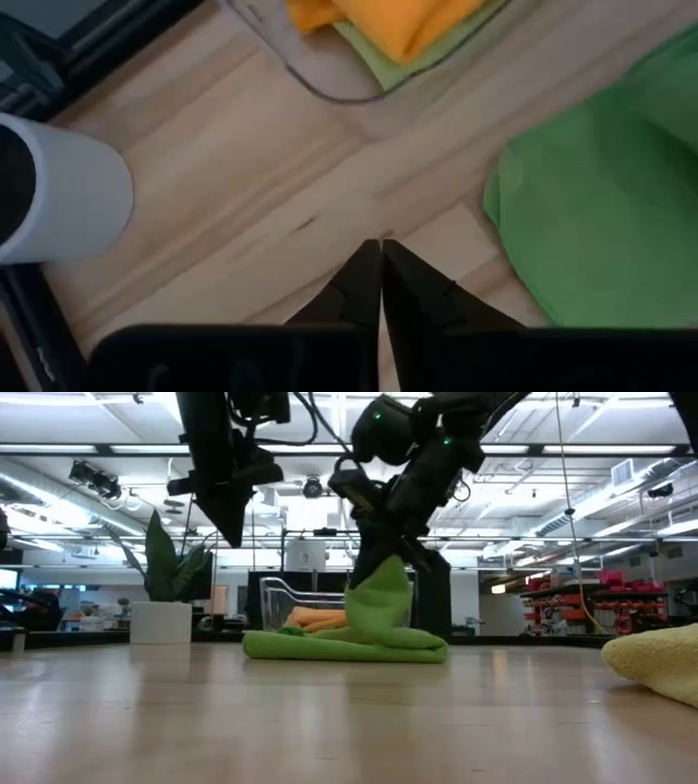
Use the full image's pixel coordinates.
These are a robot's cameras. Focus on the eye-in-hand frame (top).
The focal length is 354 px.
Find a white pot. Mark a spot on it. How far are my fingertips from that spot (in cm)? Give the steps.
Where the fingertips would meet: at (384, 261), depth ≈ 11.0 cm
White pot: at (55, 191), depth ≈ 22.0 cm
Forward = object depth - fingertip depth = 22.0 - 11.0 = 11.0 cm
Right of the fingertips ≈ -19.7 cm
Down from the fingertips ≈ -2.4 cm
Straight-line distance = sqrt(forward^2 + right^2 + down^2) = sqrt(11.0^2 + (-19.7)^2 + (-2.4)^2) = 22.7 cm
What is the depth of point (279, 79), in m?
0.274
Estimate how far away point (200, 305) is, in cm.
26.6
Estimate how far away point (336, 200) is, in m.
0.259
